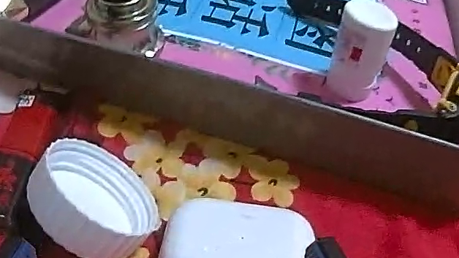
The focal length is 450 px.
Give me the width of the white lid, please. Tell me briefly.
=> Around 0.047 m across.
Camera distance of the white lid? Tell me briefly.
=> Maybe 0.156 m.
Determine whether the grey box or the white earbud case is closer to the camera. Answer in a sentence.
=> The closer one is the white earbud case.
